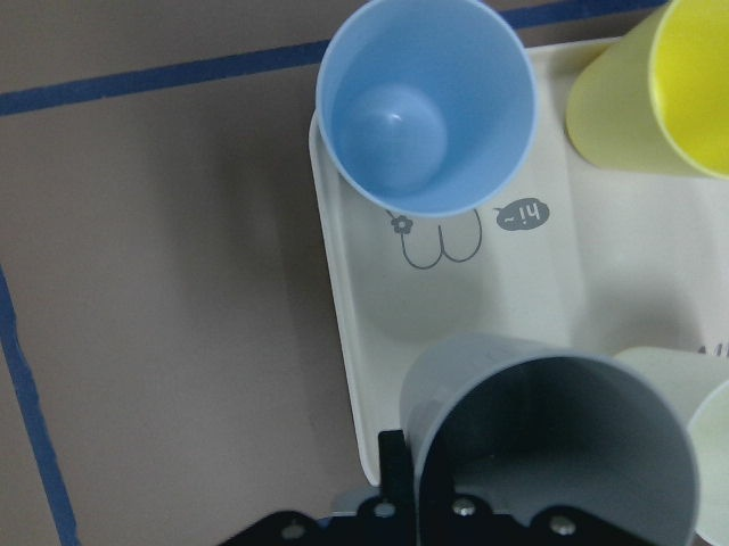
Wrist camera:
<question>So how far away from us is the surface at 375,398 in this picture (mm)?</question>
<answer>The depth is 274 millimetres.</answer>
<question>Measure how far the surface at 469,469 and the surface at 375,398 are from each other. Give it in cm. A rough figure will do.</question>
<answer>Somewhere around 7 centimetres.</answer>
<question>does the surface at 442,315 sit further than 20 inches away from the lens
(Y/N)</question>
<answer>N</answer>
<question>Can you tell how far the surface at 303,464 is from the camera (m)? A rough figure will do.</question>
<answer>0.27 metres from the camera.</answer>
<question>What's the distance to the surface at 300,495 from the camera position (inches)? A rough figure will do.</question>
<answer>About 11 inches from the camera.</answer>
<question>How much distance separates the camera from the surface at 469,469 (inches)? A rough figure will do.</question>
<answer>Estimated at 9 inches.</answer>
